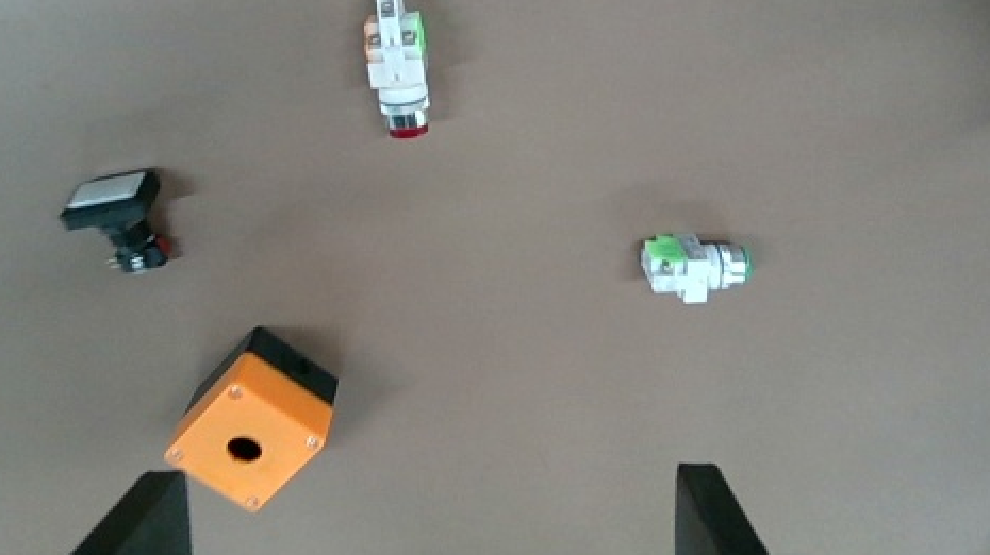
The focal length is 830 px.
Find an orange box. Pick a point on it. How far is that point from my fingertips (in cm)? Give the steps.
Where the fingertips would meet: pixel (438, 486), depth ≈ 16.4 cm
Orange box: pixel (258, 419), depth ≈ 50.7 cm
Forward = object depth - fingertip depth = 50.7 - 16.4 = 34.3 cm
Right of the fingertips ≈ -13.2 cm
Down from the fingertips ≈ 8.9 cm
Total distance = sqrt(forward^2 + right^2 + down^2) = sqrt(34.3^2 + (-13.2)^2 + 8.9^2) = 37.8 cm
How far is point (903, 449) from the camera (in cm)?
61.0
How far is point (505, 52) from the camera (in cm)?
48.3
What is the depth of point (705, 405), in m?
0.589
